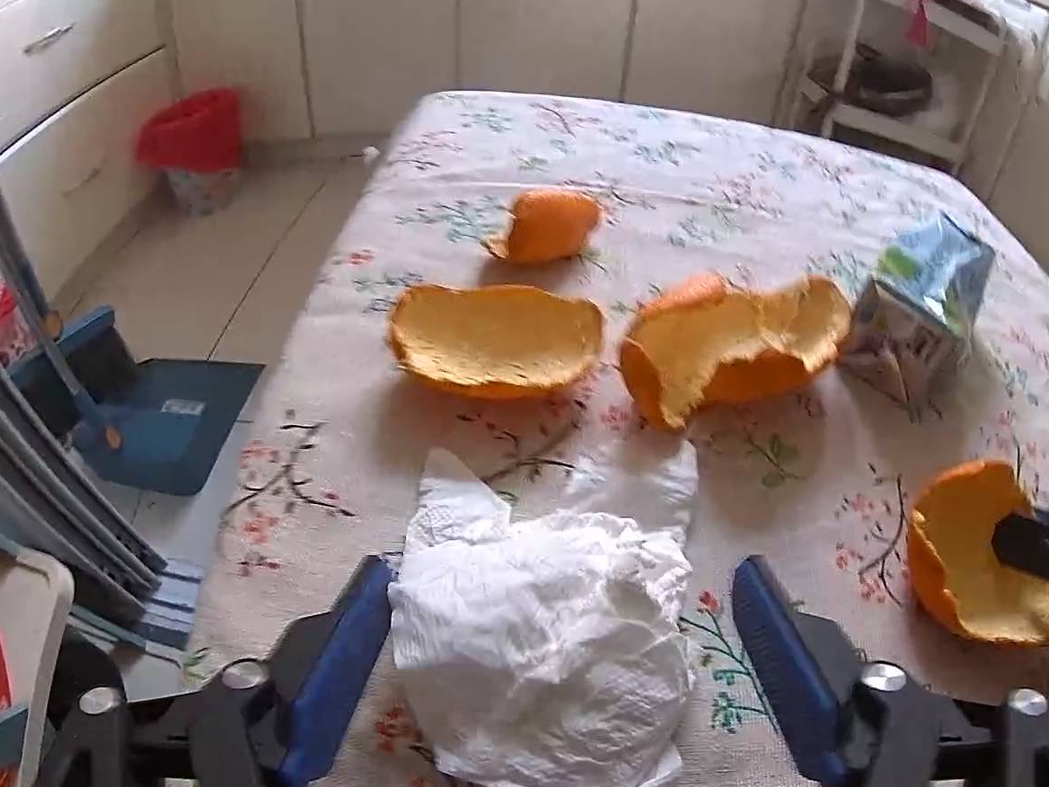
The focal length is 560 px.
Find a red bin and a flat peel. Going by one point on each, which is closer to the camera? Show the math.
Red bin: pixel (191, 137), depth ≈ 87.7 cm
Flat peel: pixel (495, 340), depth ≈ 17.8 cm
Compare the depths: 17.8 < 87.7
Answer: flat peel
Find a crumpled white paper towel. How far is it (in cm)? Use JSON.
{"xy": [555, 643], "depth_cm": 10.7}
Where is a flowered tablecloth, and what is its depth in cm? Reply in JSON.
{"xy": [744, 132], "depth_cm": 37.7}
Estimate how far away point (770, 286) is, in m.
0.242
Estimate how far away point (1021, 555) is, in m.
0.131
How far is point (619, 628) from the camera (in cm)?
10.8
